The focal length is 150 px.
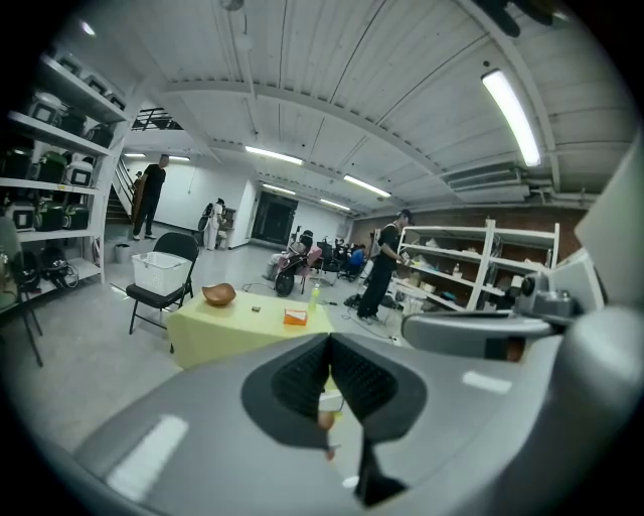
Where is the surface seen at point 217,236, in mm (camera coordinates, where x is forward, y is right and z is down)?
(3915, -3244, -653)

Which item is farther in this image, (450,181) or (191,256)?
(450,181)

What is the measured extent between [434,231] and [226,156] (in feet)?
19.60

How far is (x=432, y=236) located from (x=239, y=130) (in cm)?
496.6

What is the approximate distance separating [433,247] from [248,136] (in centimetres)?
466.3

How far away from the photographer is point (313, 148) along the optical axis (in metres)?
2.83

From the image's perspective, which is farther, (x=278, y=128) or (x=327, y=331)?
(x=278, y=128)

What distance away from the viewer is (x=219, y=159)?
140.38 inches

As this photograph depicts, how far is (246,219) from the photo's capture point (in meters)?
5.09

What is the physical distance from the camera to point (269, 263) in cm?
283.9

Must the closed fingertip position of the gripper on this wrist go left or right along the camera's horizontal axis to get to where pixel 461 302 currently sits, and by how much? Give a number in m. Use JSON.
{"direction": "right", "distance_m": 2.154}

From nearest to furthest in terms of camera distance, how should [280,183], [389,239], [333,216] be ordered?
[389,239], [280,183], [333,216]

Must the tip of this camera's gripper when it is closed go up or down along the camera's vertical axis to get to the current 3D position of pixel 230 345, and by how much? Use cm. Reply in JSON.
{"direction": "down", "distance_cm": 43.8}

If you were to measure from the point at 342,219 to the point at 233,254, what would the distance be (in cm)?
418.0

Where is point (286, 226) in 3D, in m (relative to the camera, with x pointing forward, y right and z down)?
(5.586, -1.556, -1.219)

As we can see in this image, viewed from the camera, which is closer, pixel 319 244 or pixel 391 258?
pixel 391 258

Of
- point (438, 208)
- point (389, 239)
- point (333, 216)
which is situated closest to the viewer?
point (389, 239)

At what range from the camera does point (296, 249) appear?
2.40m

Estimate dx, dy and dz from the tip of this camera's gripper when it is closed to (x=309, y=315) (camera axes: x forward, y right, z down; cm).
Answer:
(99.9, -14.4, 38.5)

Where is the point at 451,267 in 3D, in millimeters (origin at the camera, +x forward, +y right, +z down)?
(2578, 2510, 187)

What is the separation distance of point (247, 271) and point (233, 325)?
2465 millimetres

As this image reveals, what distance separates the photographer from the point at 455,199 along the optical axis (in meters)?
2.87

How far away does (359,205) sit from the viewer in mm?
5667

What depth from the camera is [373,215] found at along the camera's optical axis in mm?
5702

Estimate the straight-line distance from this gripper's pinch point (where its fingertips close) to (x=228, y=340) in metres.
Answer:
0.91

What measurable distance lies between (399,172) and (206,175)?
18.318ft

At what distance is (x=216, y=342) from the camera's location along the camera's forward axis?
68.5cm
